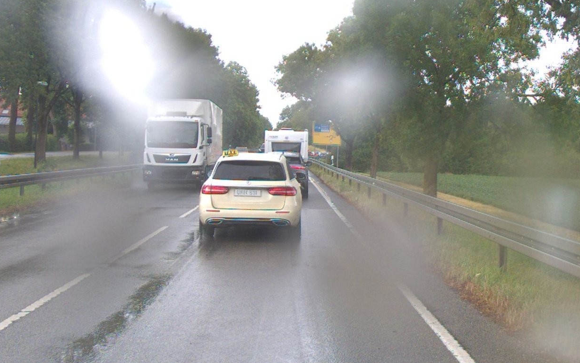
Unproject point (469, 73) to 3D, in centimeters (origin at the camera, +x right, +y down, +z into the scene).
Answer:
(617, -353, 2602)

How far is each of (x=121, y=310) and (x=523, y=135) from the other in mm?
28811

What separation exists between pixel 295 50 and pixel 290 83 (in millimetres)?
2787

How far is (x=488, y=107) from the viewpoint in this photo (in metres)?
26.1

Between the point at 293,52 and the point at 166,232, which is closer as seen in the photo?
the point at 166,232

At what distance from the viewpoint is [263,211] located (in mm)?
12766

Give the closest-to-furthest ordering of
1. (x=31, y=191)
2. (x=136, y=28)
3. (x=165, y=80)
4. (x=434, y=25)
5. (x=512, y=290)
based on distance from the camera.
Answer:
(x=512, y=290) → (x=31, y=191) → (x=434, y=25) → (x=136, y=28) → (x=165, y=80)

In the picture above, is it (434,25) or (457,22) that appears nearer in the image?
(434,25)

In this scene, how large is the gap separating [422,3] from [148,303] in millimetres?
21816

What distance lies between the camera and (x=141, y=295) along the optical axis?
26.5 feet

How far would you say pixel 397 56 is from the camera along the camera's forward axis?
26.9 m

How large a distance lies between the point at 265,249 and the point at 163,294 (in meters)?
4.29

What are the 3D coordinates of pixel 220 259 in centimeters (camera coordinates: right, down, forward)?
(-99, 106, 1101)

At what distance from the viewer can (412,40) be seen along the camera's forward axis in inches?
1020

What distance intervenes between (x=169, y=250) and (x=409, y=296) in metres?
4.88

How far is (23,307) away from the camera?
7470mm

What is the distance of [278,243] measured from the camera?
42.4 ft

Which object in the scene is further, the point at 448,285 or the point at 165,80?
the point at 165,80

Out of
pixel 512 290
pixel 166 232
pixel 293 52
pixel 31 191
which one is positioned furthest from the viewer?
pixel 293 52

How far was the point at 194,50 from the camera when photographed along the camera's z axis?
5884 cm

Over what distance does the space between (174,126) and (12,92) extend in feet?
31.0

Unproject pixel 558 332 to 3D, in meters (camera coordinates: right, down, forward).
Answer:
(2.25, 1.20, 6.43)

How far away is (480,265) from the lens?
9.54 m
